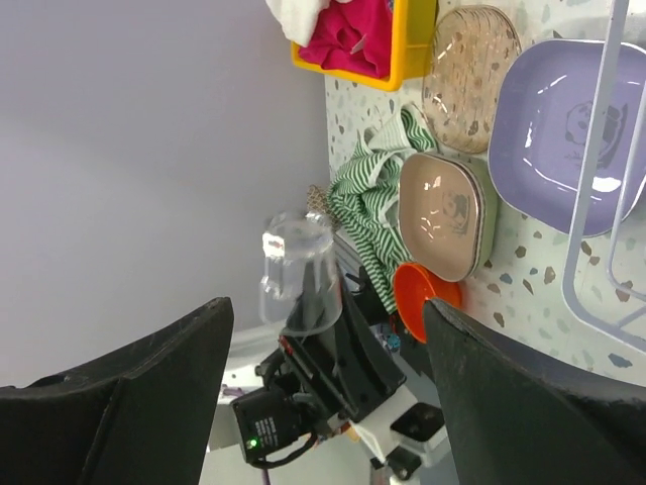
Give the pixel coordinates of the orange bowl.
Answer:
[423, 298]

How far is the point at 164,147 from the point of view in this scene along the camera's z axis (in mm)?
745

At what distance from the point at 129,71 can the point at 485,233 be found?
63.8cm

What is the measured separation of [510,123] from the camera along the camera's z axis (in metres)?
0.373

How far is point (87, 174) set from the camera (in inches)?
28.04

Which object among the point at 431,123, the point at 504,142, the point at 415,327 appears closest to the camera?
the point at 504,142

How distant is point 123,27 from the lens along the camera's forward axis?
0.648m

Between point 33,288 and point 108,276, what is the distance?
0.424 ft

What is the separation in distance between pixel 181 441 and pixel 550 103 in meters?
0.386

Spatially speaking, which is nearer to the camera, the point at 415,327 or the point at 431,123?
the point at 431,123

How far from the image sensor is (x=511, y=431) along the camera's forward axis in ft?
0.247

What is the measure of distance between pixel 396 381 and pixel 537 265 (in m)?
0.202

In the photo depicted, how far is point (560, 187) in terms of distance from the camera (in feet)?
1.177

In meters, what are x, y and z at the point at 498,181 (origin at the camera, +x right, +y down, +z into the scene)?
(0.164, -0.066, 0.389)

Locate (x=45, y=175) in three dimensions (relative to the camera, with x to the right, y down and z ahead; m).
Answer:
(-0.498, -0.128, 0.686)

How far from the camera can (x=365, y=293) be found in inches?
28.66

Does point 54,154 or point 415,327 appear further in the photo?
point 54,154

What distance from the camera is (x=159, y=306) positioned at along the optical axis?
87.0 centimetres
